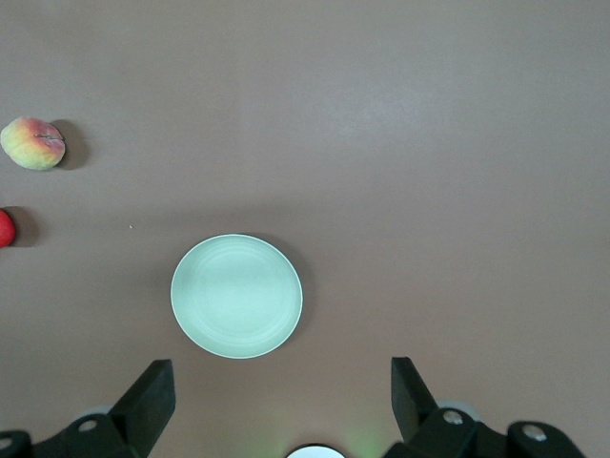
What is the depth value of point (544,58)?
About 55.9 cm.
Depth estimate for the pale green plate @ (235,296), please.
About 63.9 cm.
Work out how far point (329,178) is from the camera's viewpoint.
About 60.4 cm.
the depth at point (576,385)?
About 67.4 cm.
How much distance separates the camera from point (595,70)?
About 56.1 cm.
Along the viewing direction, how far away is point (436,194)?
About 60.6 cm.
